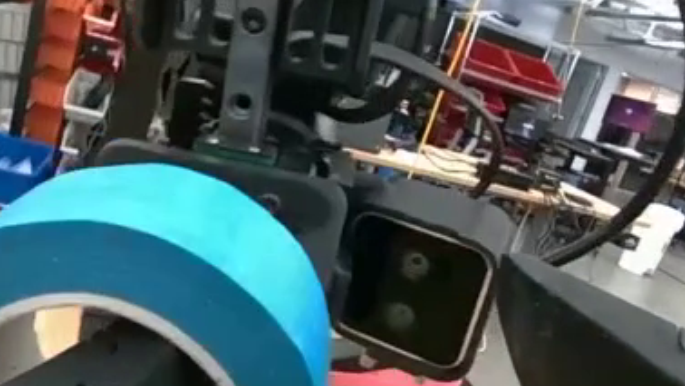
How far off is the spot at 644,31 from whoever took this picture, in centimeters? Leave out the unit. 576.4
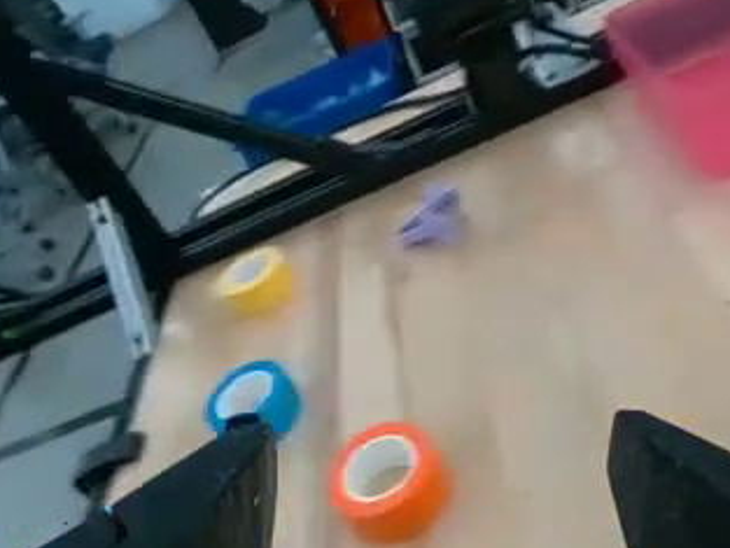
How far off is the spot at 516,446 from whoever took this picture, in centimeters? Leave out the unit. 39.3
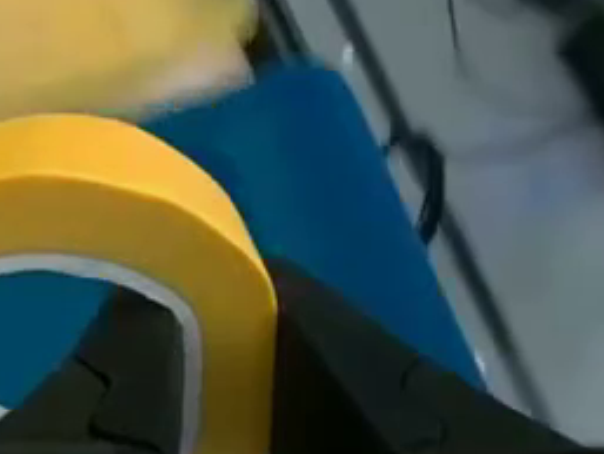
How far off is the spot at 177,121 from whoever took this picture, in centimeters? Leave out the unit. 24.4
